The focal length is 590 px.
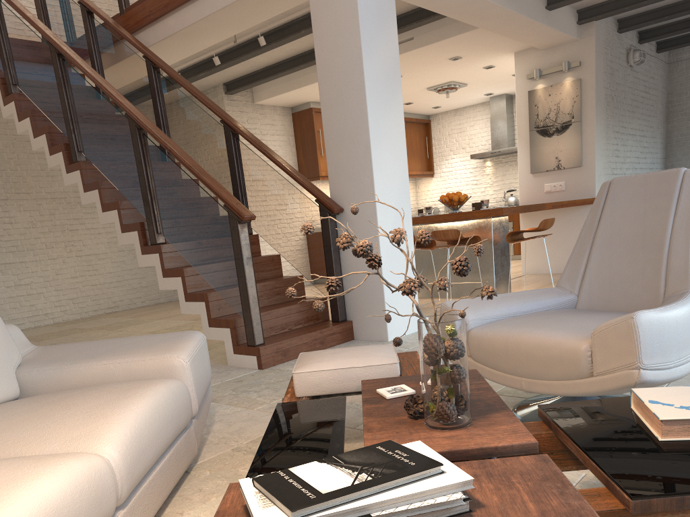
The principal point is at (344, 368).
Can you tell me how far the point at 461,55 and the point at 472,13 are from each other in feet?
5.96

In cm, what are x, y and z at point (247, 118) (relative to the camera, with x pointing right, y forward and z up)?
(-144, 868, 370)

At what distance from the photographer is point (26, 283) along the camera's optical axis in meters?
8.01

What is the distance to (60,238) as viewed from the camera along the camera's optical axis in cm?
831

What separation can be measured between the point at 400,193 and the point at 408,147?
713 centimetres

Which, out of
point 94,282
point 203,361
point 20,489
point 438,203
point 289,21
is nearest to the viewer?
point 20,489

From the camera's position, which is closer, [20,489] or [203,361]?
[20,489]

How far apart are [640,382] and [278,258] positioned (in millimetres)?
3660

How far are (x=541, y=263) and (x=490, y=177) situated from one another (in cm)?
371

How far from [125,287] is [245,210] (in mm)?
5888

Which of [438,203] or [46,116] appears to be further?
[438,203]

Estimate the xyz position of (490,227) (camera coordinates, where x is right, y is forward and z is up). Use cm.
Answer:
(149, 603, 144)

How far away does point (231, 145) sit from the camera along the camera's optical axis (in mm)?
5049

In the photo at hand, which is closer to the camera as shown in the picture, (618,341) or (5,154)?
(618,341)

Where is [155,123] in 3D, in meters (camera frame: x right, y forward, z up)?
(-1.85, 5.74, 2.39)

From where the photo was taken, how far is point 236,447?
2.63 meters

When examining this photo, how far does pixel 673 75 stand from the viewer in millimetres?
9196

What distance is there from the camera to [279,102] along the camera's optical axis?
8.88 metres

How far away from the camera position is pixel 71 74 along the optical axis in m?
4.84

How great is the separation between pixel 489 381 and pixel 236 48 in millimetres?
5544

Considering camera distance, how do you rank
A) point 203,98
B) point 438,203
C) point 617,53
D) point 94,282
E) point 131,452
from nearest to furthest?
point 131,452
point 203,98
point 617,53
point 94,282
point 438,203

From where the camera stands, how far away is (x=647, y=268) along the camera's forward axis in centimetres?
254

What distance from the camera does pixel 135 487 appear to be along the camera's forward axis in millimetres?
1829
